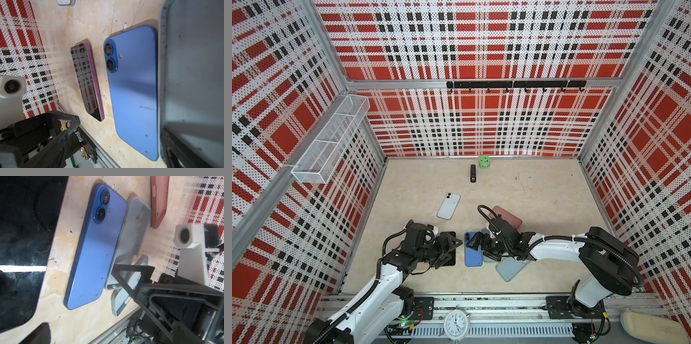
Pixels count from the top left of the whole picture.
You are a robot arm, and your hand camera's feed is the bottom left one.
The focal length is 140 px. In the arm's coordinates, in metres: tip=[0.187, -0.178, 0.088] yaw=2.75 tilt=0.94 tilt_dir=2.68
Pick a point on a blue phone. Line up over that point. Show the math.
Blue phone: pixel (96, 249)
Going straight down, the gripper lands at: (43, 282)
Offset right in the image ≈ 0.070 m
Offset up in the image ≈ 0.005 m
Image right, in the arm's axes = (cos(yaw), sin(yaw)) = (cos(2.75), sin(2.75)) = (-0.924, 0.382)
Image up, in the arm's axes = (-sin(yaw), cos(yaw)) = (-0.382, -0.924)
Move = offset right × image right + offset up × image up = 0.070 × (-0.924, 0.382) + 0.005 × (-0.382, -0.924) = (-0.067, 0.022) m
New position = tip + move = (0.187, -0.178) + (-0.067, 0.022) = (0.120, -0.156) m
Length of the move = √((-0.067)² + 0.022²) = 0.071 m
Lined up already (within 0.02 m)? 0.071 ≥ 0.02, so no
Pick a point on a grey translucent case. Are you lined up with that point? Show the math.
Grey translucent case: pixel (134, 228)
Going straight down, the gripper lands at: (43, 282)
Offset right in the image ≈ 0.174 m
Offset up in the image ≈ 0.000 m
Image right, in the arm's axes = (cos(yaw), sin(yaw)) = (cos(2.75), sin(2.75)) = (-0.924, 0.382)
Image up, in the arm's axes = (-sin(yaw), cos(yaw)) = (-0.382, -0.924)
Move = offset right × image right + offset up × image up = 0.174 × (-0.924, 0.382) + 0.000 × (-0.382, -0.924) = (-0.161, 0.066) m
New position = tip + move = (0.187, -0.178) + (-0.161, 0.066) = (0.026, -0.112) m
Length of the move = √((-0.161)² + 0.066²) = 0.174 m
Lined up (within 0.02 m)? 0.174 ≥ 0.02, so no
